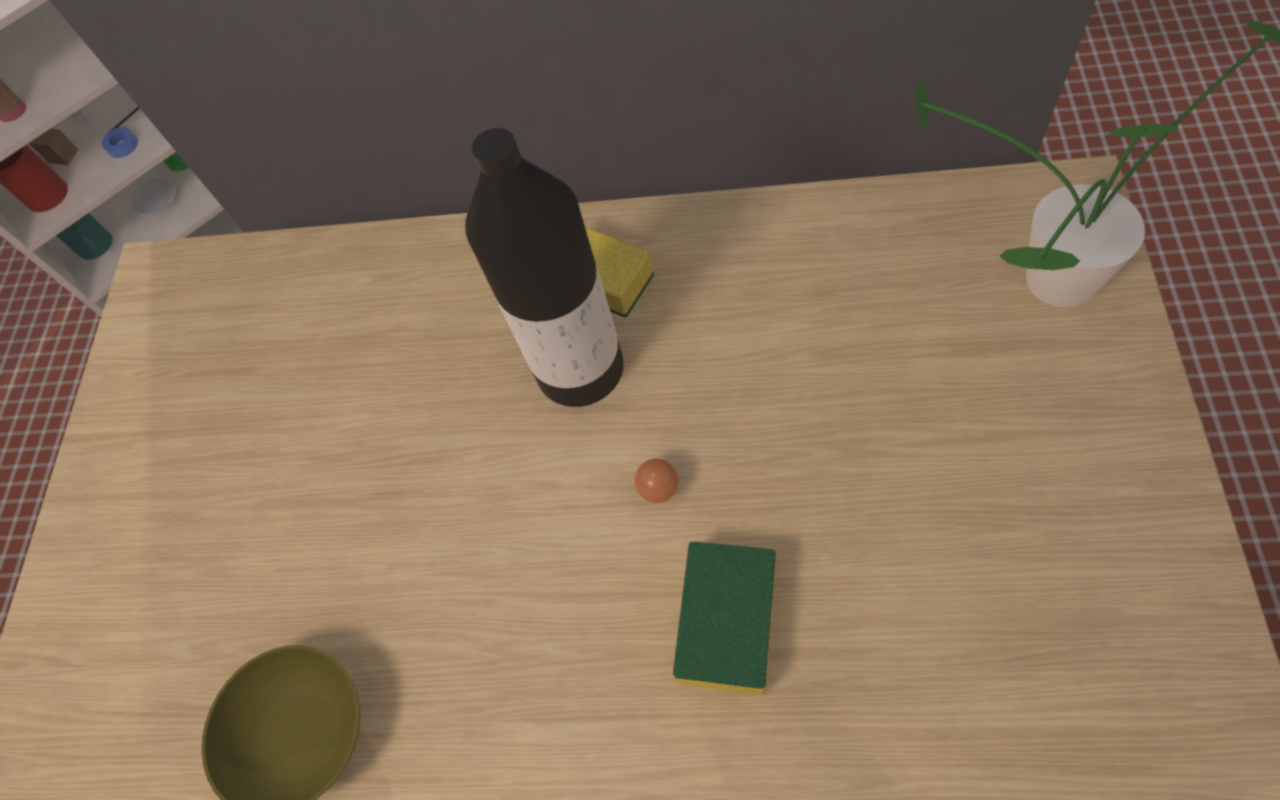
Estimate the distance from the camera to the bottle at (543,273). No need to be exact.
67 centimeters
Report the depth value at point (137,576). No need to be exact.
84 centimeters
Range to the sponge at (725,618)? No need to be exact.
72 centimeters
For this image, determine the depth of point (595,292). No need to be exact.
74 centimeters
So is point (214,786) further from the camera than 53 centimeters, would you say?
Yes
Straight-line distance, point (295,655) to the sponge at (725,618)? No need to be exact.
36 centimeters
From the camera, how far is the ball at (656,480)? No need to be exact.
78 centimeters
